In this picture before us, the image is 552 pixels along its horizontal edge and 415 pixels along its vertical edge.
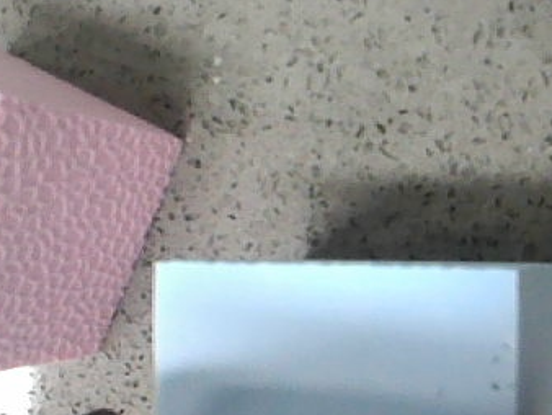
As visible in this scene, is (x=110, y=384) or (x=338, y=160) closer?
(x=338, y=160)

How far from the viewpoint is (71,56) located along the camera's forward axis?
218 millimetres

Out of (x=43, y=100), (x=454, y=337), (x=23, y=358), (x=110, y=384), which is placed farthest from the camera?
(x=110, y=384)

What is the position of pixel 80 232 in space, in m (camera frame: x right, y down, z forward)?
(-0.042, 0.006, 0.182)

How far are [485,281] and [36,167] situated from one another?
0.094 meters

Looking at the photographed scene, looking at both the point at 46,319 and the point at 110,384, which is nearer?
the point at 46,319

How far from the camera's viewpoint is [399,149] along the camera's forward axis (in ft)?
0.586

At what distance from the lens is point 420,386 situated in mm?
111

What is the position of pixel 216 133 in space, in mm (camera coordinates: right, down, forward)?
(-14, -18, 199)

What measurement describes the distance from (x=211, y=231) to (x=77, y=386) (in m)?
0.055

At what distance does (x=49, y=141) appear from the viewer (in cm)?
16.2

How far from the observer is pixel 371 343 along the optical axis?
0.114m

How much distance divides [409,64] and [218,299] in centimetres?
8.0

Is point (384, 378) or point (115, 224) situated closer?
point (384, 378)

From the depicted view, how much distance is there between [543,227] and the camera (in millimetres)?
164

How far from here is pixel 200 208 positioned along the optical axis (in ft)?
0.655

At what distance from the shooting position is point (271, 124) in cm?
19.3

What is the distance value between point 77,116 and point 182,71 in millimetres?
44

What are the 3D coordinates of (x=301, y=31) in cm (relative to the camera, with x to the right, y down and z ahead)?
(0.6, -4.1, 19.1)

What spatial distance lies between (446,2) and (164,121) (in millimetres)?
75

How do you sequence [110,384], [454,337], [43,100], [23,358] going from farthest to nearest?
[110,384], [23,358], [43,100], [454,337]

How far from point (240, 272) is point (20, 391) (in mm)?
119

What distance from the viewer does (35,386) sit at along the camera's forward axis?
0.218 meters
